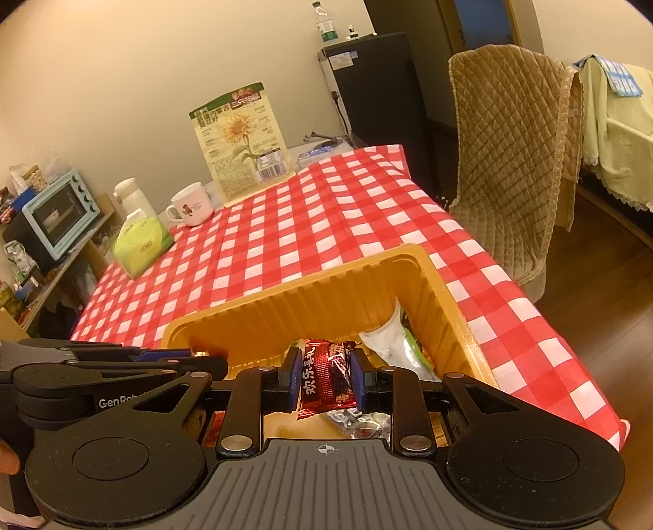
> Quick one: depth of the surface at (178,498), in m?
0.038
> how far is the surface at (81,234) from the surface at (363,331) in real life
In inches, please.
58.1
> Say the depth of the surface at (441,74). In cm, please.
225.7
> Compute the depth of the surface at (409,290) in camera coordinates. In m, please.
0.267
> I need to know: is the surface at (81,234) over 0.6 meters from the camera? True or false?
true
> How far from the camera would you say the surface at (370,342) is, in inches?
10.4
